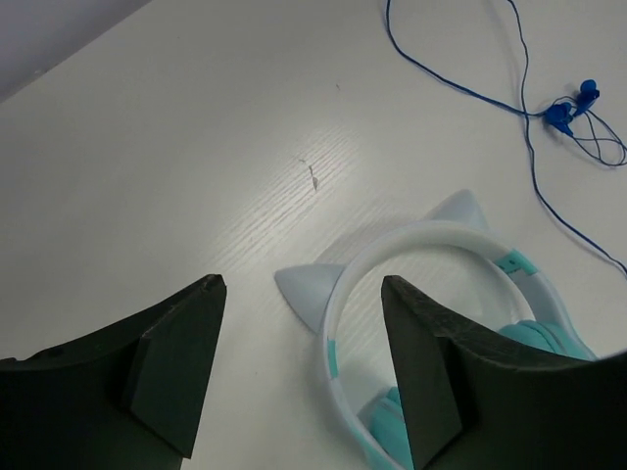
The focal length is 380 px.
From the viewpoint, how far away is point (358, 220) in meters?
0.292

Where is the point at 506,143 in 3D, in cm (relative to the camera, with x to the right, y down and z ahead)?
(16.1, -8.3, 32.4)

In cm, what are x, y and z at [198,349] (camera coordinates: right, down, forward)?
(-3.7, 3.4, 12.0)

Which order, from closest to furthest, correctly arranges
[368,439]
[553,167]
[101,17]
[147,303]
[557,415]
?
[557,415]
[368,439]
[147,303]
[101,17]
[553,167]

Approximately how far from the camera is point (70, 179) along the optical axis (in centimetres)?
26.2

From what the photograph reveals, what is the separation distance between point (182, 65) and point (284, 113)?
0.276ft

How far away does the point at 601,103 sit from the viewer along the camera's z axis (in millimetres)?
347

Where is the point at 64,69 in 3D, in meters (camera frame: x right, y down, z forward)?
(-0.181, -0.123, 0.272)

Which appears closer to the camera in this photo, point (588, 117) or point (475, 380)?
point (475, 380)

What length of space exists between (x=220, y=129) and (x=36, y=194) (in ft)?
0.433

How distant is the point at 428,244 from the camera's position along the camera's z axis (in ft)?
0.981

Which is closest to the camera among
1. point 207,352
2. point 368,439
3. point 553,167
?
point 207,352

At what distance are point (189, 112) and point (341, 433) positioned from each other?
0.257 metres

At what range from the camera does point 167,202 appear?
0.271 meters

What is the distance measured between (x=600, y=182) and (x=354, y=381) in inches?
10.89

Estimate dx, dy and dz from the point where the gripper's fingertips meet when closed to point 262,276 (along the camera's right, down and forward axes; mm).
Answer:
(-33, 10, 125)

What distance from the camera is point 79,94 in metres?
0.272

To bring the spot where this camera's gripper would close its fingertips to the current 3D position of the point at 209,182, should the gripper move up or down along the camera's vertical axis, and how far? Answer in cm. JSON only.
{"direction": "up", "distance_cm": 5.8}

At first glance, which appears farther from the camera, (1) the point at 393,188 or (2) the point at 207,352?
(1) the point at 393,188

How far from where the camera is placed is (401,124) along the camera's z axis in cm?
31.0

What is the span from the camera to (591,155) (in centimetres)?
33.6

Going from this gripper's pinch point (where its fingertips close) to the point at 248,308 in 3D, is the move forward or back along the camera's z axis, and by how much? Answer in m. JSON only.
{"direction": "forward", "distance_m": 0.120}

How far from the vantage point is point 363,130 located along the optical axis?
0.304m

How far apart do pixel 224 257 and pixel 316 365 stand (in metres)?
0.101

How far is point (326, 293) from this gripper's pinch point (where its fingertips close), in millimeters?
134

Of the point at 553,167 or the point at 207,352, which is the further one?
the point at 553,167

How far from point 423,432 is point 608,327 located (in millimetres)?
308
